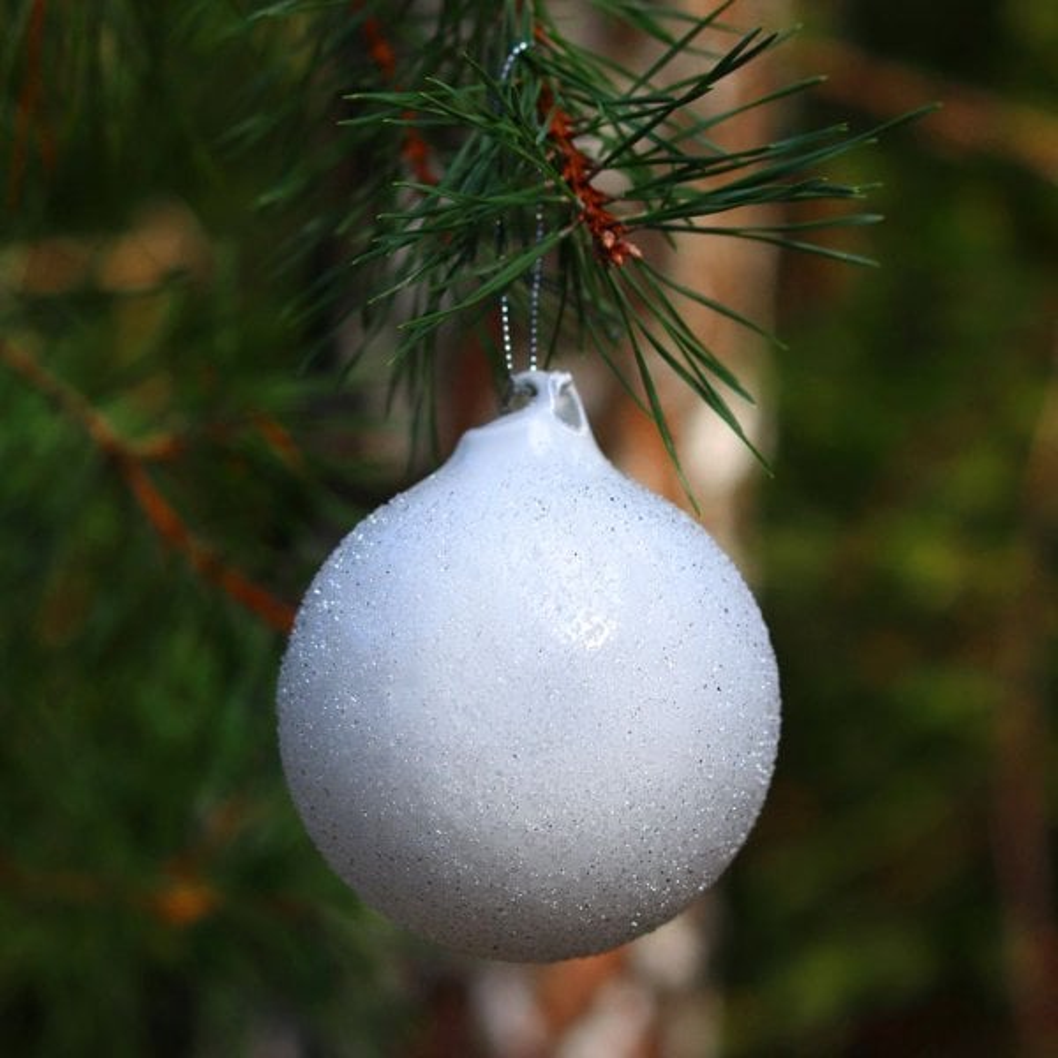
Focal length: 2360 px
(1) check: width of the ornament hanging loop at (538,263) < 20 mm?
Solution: Yep
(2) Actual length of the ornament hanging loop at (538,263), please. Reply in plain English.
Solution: A ruler laid along the ornament hanging loop at (538,263) would read about 56 mm.
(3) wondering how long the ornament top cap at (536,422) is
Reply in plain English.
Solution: The estimate for the length of the ornament top cap at (536,422) is 20 mm.
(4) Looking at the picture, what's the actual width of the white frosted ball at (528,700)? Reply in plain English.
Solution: From the image, the width of the white frosted ball at (528,700) is estimated at 74 mm.
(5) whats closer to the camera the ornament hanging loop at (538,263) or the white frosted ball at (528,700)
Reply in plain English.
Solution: Depth-wise, of the ornament hanging loop at (538,263) and the white frosted ball at (528,700), the nearer is the white frosted ball.
